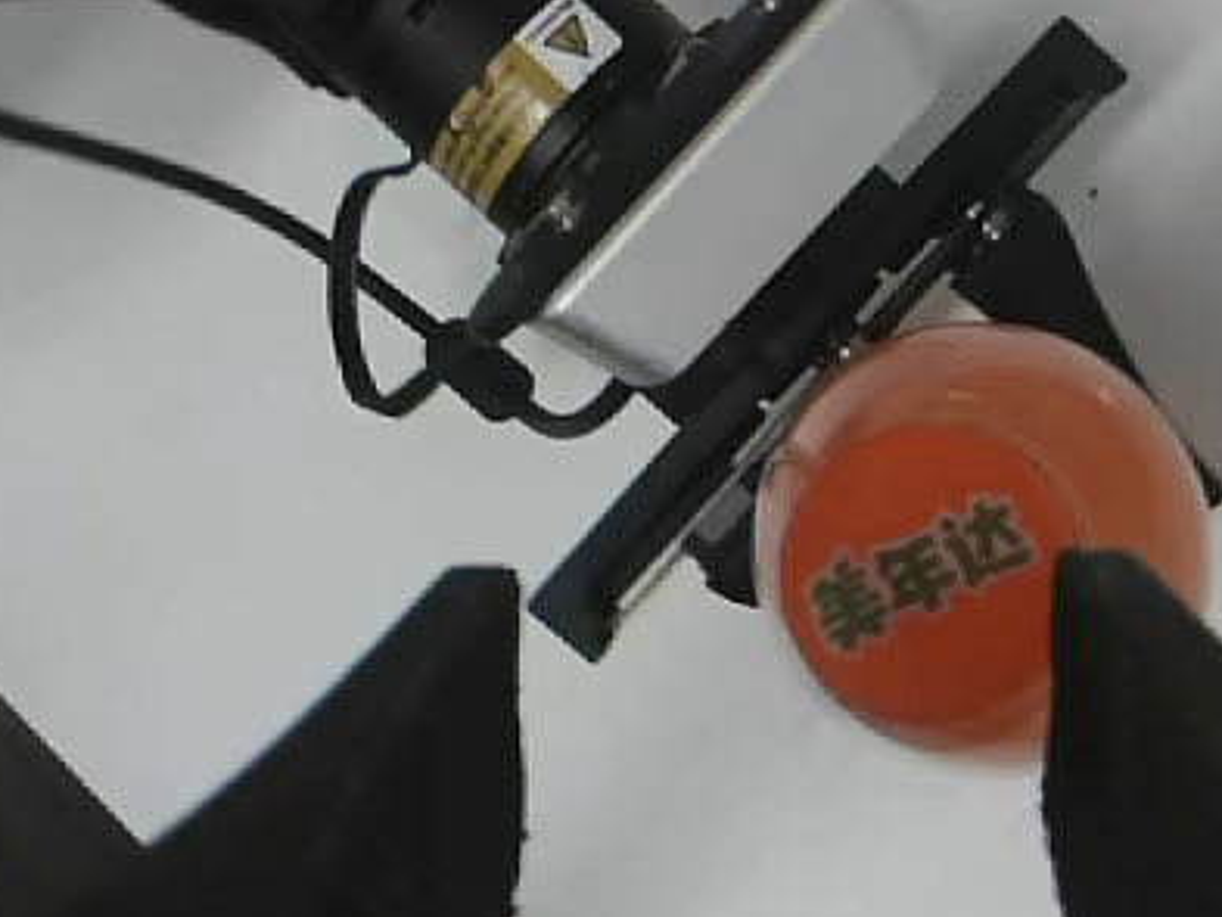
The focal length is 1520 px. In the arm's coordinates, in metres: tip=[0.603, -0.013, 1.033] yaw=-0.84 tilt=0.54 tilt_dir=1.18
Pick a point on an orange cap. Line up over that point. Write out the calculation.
Orange cap: pixel (909, 570)
Where the gripper would land: (898, 612)
Gap right in the picture ≈ 0.002 m
Gap up in the picture ≈ 0.005 m
Picture right, in the arm's axes = (cos(yaw), sin(yaw)) = (cos(-0.84), sin(-0.84)) = (0.667, -0.745)
Picture up, in the arm's axes = (-sin(yaw), cos(yaw)) = (0.745, 0.667)
Move = gap right × picture right + gap up × picture up = 0.002 × (0.667, -0.745) + 0.005 × (0.745, 0.667) = (0.005, 0.002) m
Goal = tip + move = (0.603, -0.013) + (0.005, 0.002) = (0.608, -0.011) m
Distance to move = √(0.005² + 0.002²) = 0.005 m
Lined up already (within 0.02 m)? 0.005 < 0.02, so yes
